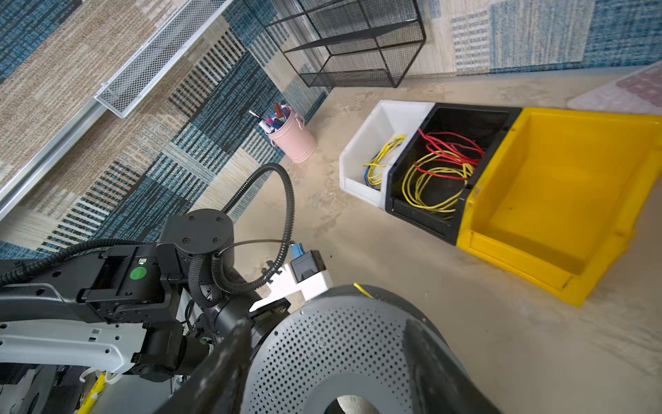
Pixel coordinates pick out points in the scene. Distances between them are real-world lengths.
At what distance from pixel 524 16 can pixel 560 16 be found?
45 millimetres

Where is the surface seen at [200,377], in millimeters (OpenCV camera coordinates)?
(-36, 46, 65)

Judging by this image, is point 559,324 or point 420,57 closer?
point 559,324

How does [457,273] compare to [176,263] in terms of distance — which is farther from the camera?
[457,273]

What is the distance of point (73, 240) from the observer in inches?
21.96

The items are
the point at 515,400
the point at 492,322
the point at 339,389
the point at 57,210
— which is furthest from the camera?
the point at 57,210

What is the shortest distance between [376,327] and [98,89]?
2.320 feet

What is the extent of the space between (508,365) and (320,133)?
0.61m

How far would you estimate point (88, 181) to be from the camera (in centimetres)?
54.4

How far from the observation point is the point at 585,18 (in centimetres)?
34.1

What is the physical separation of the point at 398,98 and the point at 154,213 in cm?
70.8

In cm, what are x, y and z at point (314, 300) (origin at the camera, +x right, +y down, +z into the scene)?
(-1.2, 8.0, 20.8)

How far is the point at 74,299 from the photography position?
0.772 feet

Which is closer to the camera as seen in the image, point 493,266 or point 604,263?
point 604,263

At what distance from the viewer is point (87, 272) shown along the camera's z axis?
0.836 ft

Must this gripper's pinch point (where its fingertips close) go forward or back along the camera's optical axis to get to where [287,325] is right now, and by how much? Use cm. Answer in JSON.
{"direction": "forward", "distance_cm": 11.1}

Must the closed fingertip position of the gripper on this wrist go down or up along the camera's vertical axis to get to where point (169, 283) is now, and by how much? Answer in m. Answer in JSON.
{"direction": "down", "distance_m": 0.033}

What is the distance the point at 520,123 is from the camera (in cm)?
28.8

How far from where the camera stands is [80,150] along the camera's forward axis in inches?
20.51

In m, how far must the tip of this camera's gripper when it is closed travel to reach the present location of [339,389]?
0.13

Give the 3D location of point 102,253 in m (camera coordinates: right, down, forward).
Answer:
(-0.263, 0.054, 0.272)

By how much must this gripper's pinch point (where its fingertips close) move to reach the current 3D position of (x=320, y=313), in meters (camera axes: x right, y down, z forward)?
(-0.005, 0.038, 0.107)

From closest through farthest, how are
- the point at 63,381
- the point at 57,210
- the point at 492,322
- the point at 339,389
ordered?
the point at 339,389 → the point at 492,322 → the point at 57,210 → the point at 63,381

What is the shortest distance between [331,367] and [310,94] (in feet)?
2.63

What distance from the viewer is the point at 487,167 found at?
284 mm

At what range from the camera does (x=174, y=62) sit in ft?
1.65

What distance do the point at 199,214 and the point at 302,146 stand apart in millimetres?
413
